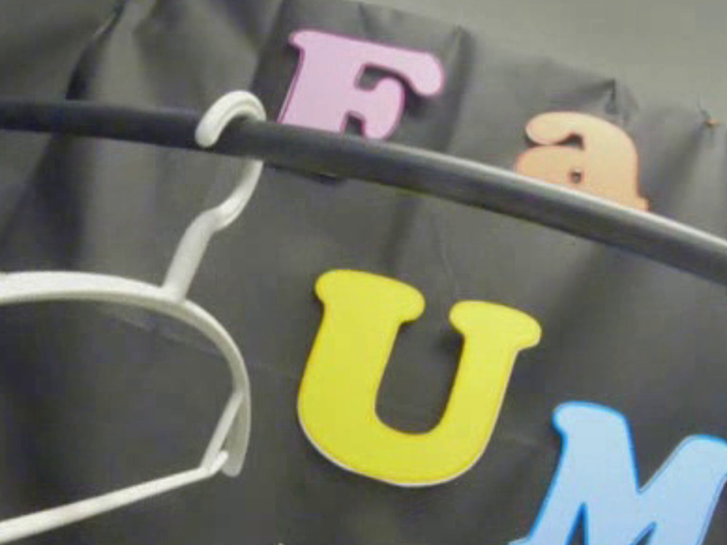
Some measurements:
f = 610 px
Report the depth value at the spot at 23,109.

Estimated at 0.26 metres.

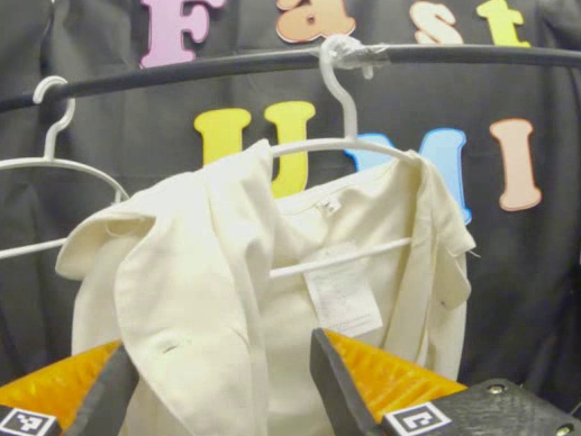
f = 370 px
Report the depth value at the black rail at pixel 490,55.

Estimated at 0.27 metres.

